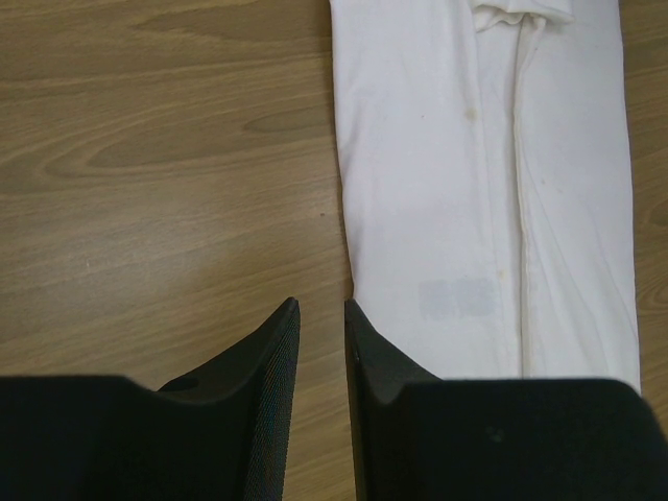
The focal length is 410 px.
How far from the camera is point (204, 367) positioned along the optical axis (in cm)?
8.4

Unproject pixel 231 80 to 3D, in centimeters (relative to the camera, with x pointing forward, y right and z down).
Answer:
(26.5, -6.9, -11.4)

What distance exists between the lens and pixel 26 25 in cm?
23.6

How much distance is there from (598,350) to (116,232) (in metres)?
0.370

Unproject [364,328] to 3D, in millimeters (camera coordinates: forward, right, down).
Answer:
(112, 8, 20)

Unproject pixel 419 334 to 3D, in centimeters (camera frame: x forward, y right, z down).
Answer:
(29.1, 5.9, 5.6)

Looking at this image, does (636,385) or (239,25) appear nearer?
(239,25)

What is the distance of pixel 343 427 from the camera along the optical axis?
283 millimetres

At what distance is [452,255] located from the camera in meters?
0.299

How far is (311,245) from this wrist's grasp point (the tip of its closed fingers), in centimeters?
13.2

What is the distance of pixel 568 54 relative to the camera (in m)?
0.327

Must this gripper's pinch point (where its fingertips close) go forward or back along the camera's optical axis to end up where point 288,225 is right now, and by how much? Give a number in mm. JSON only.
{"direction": "forward", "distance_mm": 125}

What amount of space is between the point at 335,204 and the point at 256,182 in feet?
0.182

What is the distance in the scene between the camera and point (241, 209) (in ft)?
0.873

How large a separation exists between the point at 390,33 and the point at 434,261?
162mm

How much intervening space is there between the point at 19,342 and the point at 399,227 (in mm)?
244

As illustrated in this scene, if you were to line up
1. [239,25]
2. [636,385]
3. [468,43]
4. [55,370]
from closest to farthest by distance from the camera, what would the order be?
[55,370], [239,25], [468,43], [636,385]

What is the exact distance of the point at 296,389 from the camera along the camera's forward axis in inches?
10.83

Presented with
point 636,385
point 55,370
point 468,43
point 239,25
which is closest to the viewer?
point 55,370

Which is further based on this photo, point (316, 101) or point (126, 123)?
point (316, 101)

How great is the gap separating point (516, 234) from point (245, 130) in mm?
214

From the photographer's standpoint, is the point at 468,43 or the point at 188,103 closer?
the point at 188,103

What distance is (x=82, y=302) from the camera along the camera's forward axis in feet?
0.795

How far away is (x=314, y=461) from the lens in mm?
278

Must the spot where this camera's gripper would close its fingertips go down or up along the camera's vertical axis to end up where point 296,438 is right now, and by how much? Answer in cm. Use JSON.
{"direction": "down", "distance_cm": 10.5}

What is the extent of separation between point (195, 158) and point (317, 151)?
0.080 meters

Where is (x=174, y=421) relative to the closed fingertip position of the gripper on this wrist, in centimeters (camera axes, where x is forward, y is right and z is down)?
(-10.5, -1.1, -0.1)
